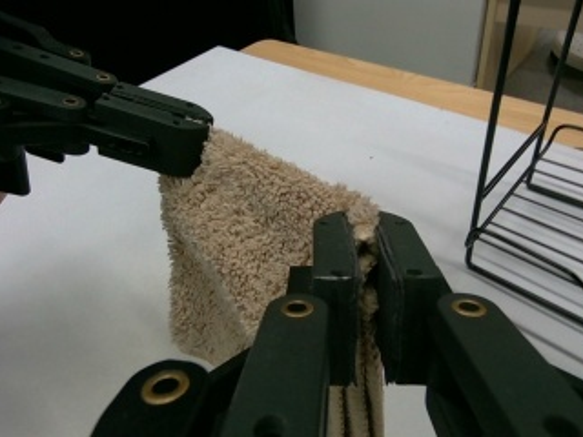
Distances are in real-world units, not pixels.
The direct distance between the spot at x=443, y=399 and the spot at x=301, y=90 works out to 19.2 in.
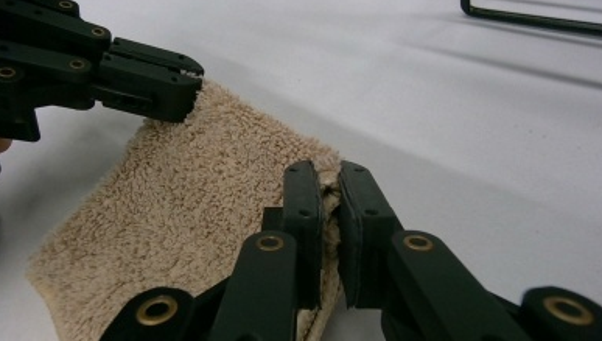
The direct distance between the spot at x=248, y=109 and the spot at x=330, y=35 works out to 3.0 in.
